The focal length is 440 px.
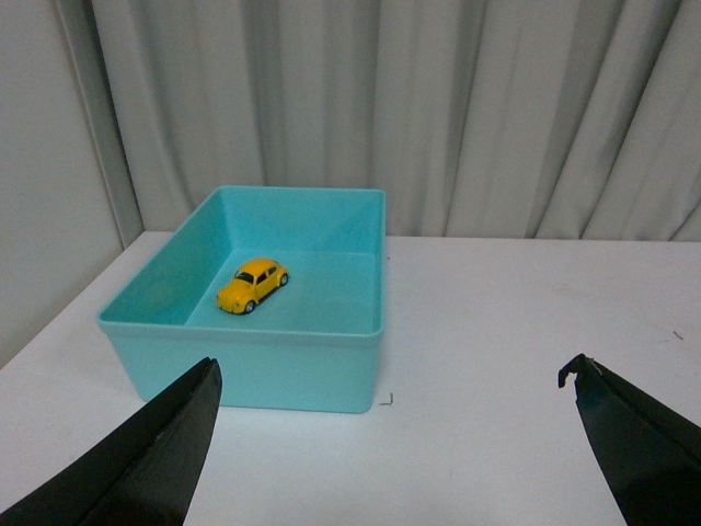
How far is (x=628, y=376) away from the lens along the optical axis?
0.454m

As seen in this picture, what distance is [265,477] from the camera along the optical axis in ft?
1.141

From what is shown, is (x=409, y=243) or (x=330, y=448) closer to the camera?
(x=330, y=448)

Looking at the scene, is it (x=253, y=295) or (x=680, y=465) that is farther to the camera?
(x=253, y=295)

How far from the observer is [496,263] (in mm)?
659

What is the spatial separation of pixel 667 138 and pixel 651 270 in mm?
194

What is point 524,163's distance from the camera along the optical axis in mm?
614

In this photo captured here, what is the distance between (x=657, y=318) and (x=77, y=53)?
79.7 cm

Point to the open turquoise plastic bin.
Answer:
[257, 364]

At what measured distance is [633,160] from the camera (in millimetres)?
605

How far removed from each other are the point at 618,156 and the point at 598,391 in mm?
636

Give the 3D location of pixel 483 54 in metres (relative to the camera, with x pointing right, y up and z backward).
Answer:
(0.166, 0.267, -0.539)

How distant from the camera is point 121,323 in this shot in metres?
0.346

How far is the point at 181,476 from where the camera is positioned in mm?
83

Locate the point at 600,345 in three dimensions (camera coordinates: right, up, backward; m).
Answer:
(0.286, -0.087, -0.495)

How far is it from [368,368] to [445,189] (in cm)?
36.9

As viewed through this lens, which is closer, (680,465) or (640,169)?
(680,465)

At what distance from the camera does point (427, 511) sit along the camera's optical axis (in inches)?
12.88
